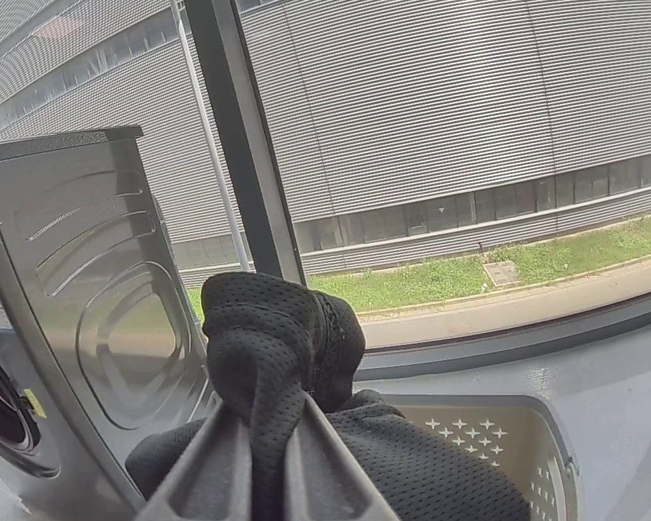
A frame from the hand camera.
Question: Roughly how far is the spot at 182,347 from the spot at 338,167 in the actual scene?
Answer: Approx. 56.6 centimetres.

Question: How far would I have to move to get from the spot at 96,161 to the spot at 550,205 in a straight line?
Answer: Approx. 105.6 centimetres.

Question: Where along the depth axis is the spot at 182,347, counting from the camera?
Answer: Approx. 67.8 centimetres.

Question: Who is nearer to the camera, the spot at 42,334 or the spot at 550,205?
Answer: The spot at 42,334.

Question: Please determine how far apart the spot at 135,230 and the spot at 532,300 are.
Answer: Approx. 105.3 centimetres.

